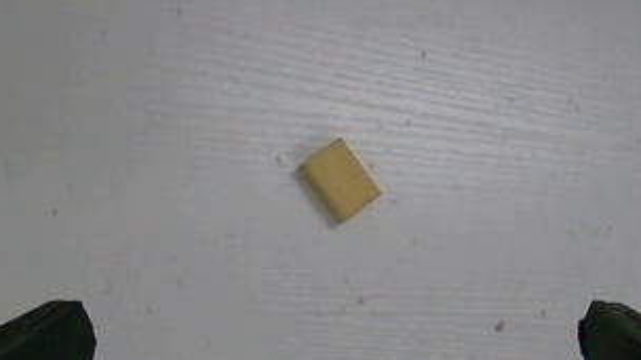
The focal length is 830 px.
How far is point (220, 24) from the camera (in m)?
0.369
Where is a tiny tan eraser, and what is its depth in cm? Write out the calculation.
Location: (336, 175)
Opposite edges: (318, 152), (361, 209)
Apparent span = √((361 − 318)² + (209 − 152)²) = 71 px
Physical span ≈ 3.2 cm
Depth = focal length × physical span / apparent span = 830 × 3.2 / 71 = 37.4 cm
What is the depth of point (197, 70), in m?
0.364
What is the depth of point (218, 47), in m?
0.367
